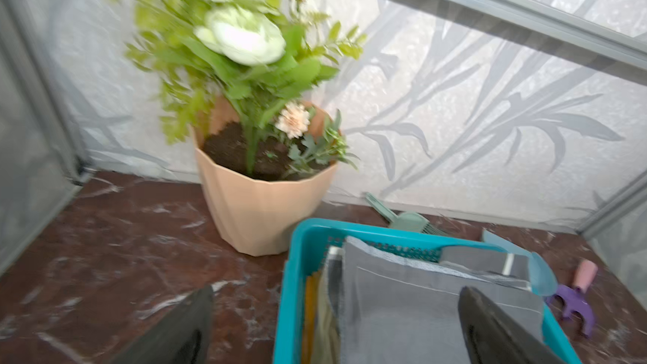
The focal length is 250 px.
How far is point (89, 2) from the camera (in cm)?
31.9
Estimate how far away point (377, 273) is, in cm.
26.7
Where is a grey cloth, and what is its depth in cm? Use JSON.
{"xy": [510, 264], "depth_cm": 36.4}
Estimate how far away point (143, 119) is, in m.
0.422
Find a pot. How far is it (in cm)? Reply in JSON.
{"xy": [257, 210], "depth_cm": 29.3}
